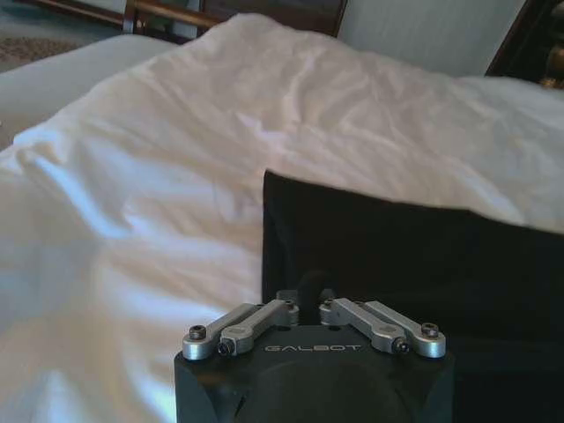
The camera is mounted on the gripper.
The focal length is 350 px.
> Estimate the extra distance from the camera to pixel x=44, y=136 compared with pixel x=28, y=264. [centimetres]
approximately 9.8 centimeters
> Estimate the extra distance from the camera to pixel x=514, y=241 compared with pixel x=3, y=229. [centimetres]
approximately 17.2 centimeters
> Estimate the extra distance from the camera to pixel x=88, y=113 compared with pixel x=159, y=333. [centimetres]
approximately 12.3 centimeters
